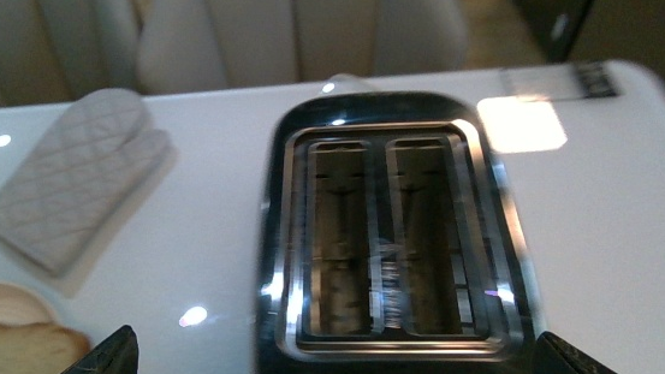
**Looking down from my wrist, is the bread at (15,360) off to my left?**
yep

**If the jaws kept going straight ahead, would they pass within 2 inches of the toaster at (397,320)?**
nope

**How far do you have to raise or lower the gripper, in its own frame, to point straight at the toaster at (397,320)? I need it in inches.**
3.6 inches down

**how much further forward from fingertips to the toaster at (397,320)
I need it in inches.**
about 4.7 inches

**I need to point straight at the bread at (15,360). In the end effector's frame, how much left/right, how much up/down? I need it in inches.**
9.9 inches left / 9.0 inches down

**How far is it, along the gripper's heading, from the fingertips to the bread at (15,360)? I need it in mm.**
about 227 millimeters

